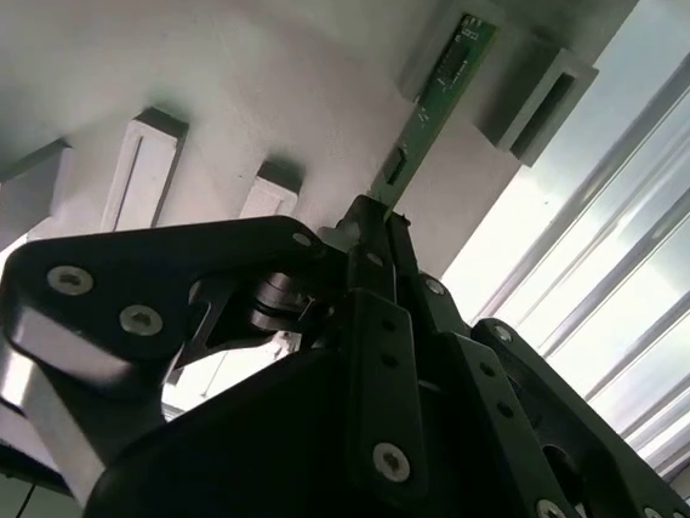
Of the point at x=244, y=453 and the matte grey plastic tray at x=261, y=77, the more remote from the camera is the matte grey plastic tray at x=261, y=77.
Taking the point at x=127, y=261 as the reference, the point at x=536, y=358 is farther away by 35 mm.
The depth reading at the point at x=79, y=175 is 189 mm.
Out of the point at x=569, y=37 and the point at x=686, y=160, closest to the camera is the point at x=569, y=37.
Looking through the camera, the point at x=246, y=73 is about 168 mm away.
